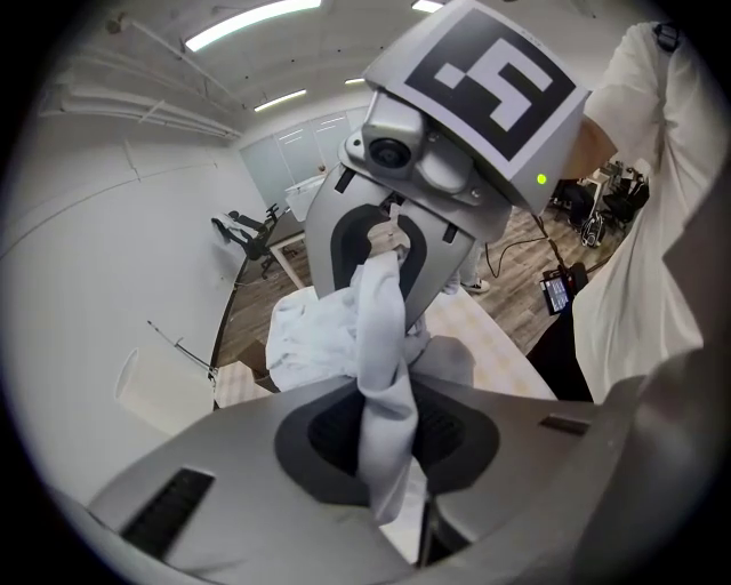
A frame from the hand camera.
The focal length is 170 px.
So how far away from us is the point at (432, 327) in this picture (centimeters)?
53.1
